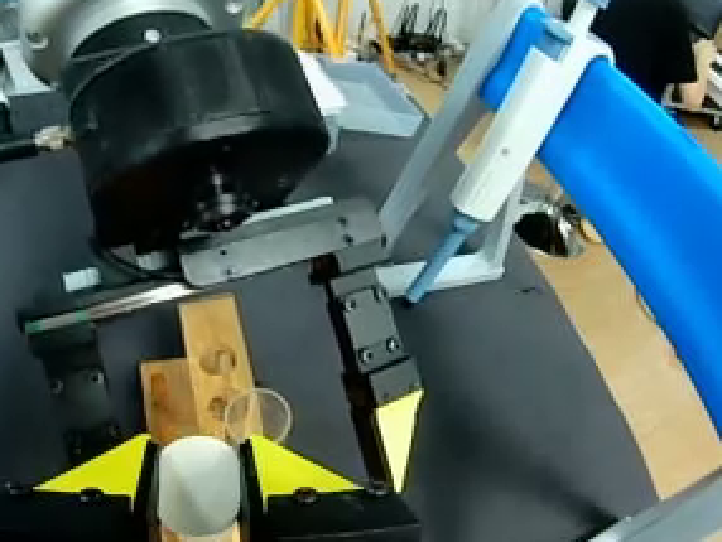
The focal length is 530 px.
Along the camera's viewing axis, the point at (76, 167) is 50 cm out.
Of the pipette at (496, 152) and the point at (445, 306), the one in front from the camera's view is the pipette at (496, 152).
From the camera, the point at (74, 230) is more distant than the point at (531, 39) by 15 cm.
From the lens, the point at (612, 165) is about 25 cm away.
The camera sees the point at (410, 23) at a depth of 256 cm.
